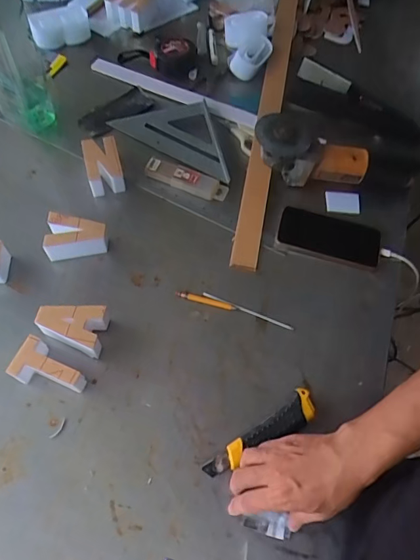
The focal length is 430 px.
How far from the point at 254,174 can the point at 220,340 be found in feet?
0.961

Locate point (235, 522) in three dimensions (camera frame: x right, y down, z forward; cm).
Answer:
(3.0, 28.0, 49.8)

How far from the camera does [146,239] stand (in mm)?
672

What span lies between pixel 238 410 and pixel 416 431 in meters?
0.220

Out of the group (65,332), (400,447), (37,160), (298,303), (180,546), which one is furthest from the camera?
(37,160)

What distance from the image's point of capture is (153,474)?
1.698 feet

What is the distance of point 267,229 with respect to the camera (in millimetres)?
694

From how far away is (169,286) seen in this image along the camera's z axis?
635 millimetres

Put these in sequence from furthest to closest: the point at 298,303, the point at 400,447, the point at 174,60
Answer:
the point at 174,60 → the point at 298,303 → the point at 400,447

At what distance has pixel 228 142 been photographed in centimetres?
77.5

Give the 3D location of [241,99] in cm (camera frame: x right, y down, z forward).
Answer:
(6.3, -35.5, 84.6)

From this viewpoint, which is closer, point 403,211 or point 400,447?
point 400,447

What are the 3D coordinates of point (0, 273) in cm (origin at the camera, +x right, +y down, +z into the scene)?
(-29.2, -0.9, 60.2)

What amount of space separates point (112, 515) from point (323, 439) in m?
0.257

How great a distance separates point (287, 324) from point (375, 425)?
211 millimetres

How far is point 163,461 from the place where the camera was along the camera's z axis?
1.719 feet

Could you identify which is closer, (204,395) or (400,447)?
(400,447)

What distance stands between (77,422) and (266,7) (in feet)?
3.254

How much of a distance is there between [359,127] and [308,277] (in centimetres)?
34.0

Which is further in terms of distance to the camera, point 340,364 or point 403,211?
point 403,211

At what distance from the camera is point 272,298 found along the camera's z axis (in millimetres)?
636

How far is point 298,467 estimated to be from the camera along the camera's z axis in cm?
44.4

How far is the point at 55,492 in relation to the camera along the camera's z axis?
0.503 metres
